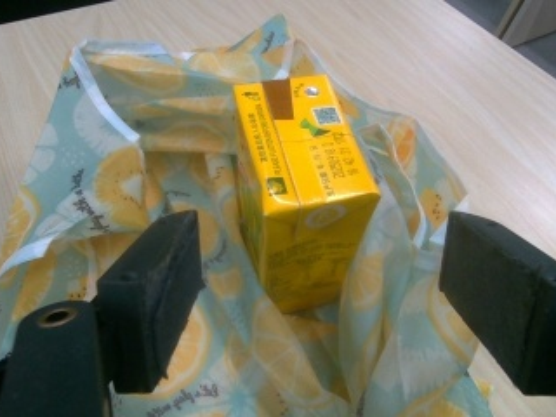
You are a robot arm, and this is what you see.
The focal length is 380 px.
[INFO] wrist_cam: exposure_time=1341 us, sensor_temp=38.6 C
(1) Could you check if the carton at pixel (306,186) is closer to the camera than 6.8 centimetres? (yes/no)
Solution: no
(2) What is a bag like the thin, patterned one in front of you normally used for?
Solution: It is used for carrying or holding things.
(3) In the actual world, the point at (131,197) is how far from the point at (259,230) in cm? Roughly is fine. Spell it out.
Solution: ten centimetres
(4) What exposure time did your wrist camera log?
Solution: 1341 us
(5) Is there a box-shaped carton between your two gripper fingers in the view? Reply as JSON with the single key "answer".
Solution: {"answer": "yes"}
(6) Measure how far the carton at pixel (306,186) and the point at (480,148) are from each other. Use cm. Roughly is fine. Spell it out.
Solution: twenty-three centimetres
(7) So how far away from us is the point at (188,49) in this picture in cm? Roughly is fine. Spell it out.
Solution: thirty-three centimetres
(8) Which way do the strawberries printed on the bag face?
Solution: They're citrus slices, not strawberries.
